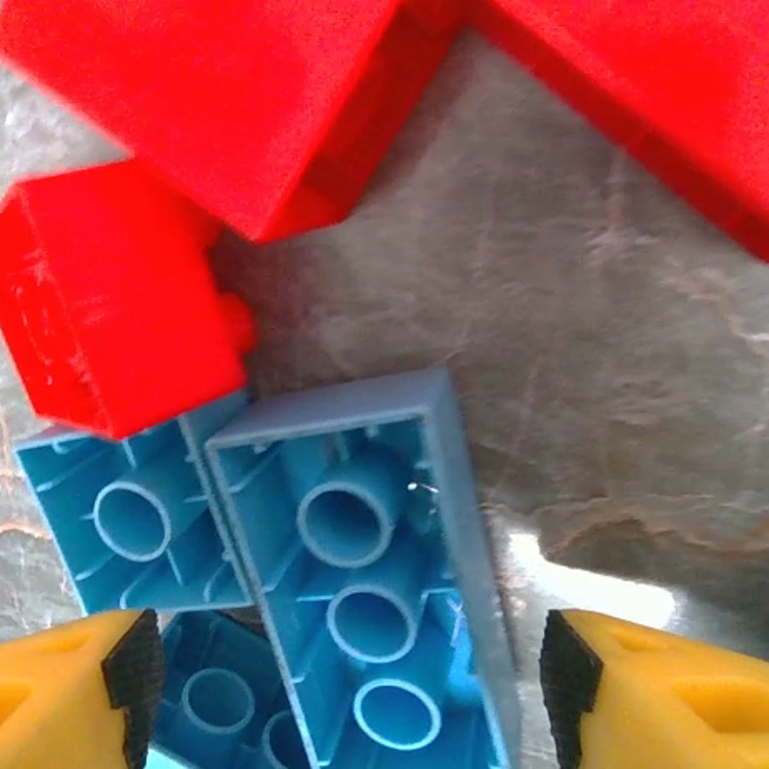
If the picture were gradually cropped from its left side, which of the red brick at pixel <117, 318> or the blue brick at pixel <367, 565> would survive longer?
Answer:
the blue brick
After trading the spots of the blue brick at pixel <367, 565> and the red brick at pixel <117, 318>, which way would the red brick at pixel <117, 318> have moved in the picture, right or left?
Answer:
right
